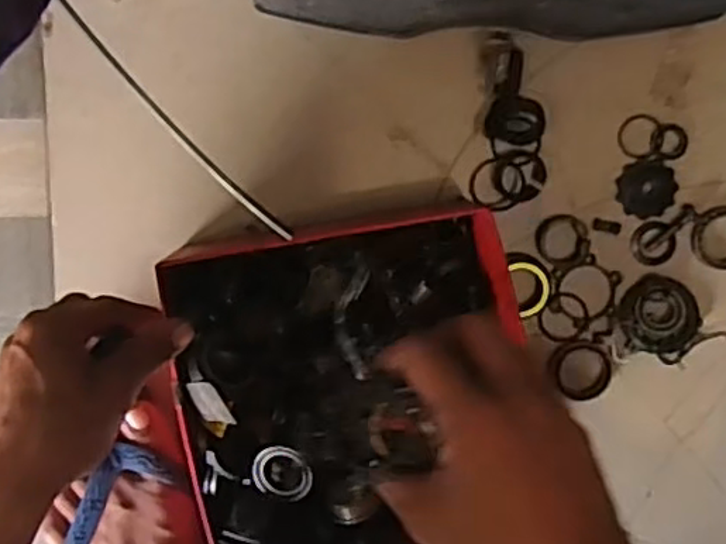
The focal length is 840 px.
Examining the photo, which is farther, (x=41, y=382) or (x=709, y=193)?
(x=709, y=193)

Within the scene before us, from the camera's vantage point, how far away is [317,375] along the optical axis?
511 millimetres

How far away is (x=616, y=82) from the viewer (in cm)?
56.3

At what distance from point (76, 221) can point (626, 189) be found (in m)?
0.371

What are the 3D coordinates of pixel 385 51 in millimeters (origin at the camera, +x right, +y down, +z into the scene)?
(15, -145, 553)

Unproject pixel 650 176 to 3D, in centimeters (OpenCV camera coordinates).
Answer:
(19.1, -6.4, 56.9)

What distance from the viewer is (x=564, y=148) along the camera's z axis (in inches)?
22.21

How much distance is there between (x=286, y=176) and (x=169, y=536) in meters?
0.244

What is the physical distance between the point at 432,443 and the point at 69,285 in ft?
0.983

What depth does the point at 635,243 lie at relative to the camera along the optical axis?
576 millimetres

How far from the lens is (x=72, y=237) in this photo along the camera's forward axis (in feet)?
1.855

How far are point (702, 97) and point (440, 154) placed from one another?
177 millimetres

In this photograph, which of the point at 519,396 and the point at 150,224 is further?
the point at 150,224

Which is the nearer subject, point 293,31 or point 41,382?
point 41,382

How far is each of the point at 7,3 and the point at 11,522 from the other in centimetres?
26.2

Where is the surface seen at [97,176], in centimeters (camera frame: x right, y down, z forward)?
(-17.8, -6.4, 55.9)

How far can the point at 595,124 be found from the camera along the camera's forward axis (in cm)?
56.6

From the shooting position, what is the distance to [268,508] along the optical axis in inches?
20.05

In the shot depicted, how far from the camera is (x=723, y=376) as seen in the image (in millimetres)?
594

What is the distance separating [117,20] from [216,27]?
0.064 meters

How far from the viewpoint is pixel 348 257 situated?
506 mm
